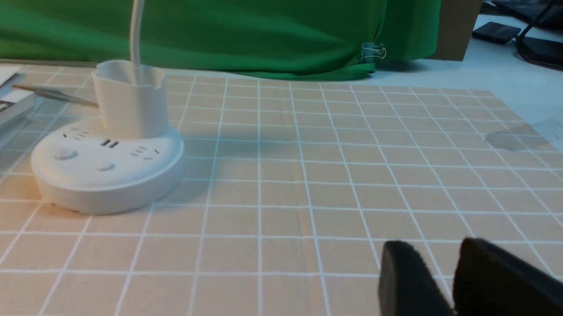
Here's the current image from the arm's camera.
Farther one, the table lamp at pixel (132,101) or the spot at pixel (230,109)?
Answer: The spot at pixel (230,109) sits farther back.
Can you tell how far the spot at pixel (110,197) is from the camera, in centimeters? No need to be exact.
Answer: I'd estimate 34 cm.
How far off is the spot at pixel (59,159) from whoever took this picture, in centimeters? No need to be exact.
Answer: Approximately 36 cm.
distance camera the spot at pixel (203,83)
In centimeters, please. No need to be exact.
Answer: Estimated at 59 cm.
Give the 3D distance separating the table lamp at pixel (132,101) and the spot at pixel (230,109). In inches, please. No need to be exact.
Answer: 7 in
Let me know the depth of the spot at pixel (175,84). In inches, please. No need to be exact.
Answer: The camera is 23 in from the spot at pixel (175,84).
